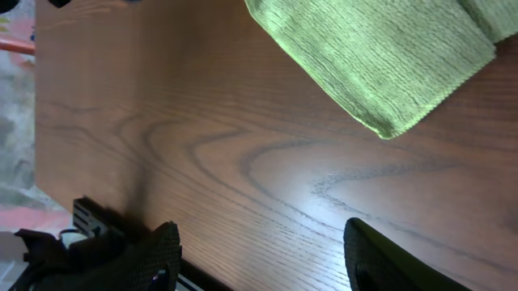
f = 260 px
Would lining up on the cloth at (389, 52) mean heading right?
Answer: Yep
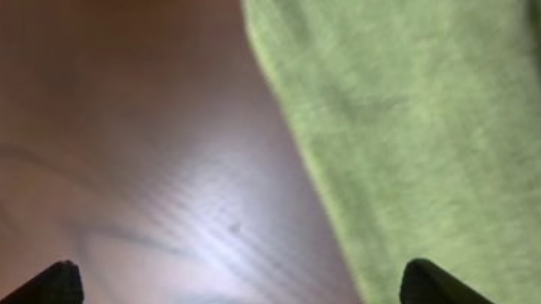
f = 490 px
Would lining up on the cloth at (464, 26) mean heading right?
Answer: Yep
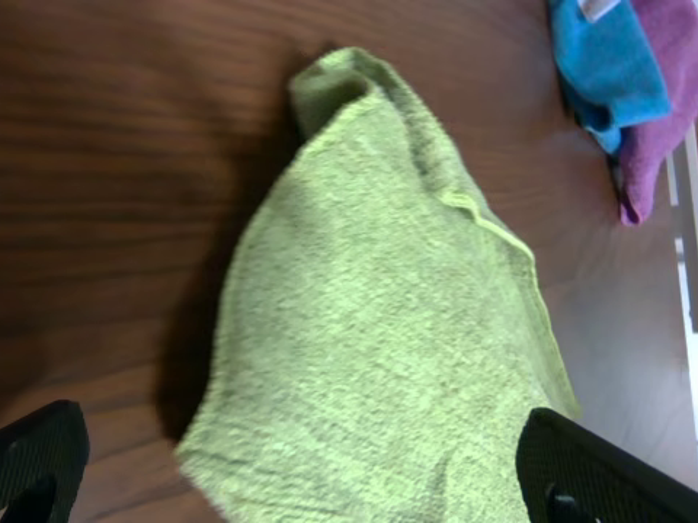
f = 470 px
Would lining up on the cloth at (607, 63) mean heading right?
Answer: Yep
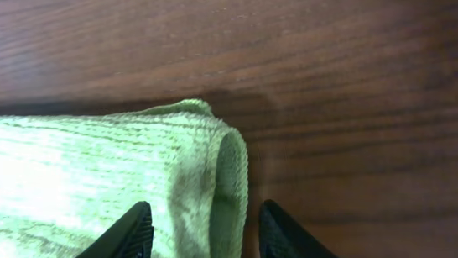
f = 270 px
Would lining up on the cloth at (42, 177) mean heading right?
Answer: Nope
